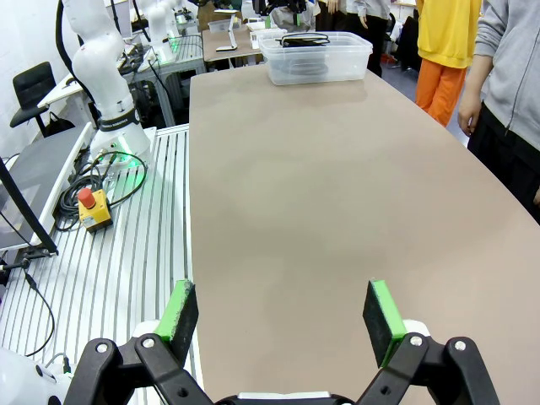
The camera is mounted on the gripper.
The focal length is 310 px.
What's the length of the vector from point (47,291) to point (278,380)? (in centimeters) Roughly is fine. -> 59
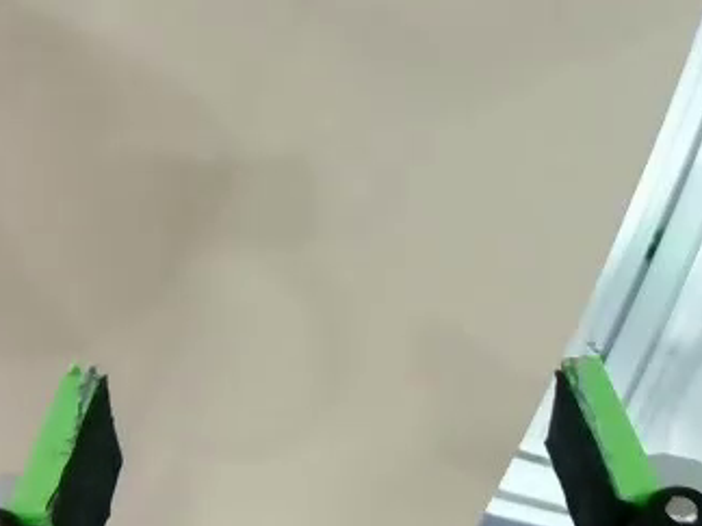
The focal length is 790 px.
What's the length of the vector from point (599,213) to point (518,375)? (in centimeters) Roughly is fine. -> 7
